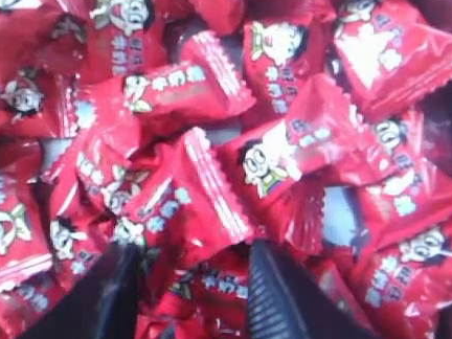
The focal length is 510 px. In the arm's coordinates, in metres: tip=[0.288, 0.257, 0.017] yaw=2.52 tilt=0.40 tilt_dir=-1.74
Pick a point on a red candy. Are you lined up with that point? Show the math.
Red candy: at (405, 281)
Where the gripper would land: (196, 271)
Offset right in the picture: about 0.050 m
Offset up in the picture: about -0.002 m
Picture right, in the arm's axes = (cos(yaw), sin(yaw)) = (cos(2.52), sin(2.52)) = (-0.813, 0.582)
Picture up, in the arm's axes = (-sin(yaw), cos(yaw)) = (-0.582, -0.813)
Move = offset right * picture right + offset up * picture up = 0.050 * (-0.813, 0.582) + (-0.002) * (-0.582, -0.813) = (-0.039, 0.031) m
Target = tip + move = (0.288, 0.257) + (-0.039, 0.031) = (0.249, 0.288) m
Length of the move = sqrt((-0.039)^2 + 0.031^2) = 0.050 m
Lined up (within 0.02 m)? 0.050 >= 0.02, so no
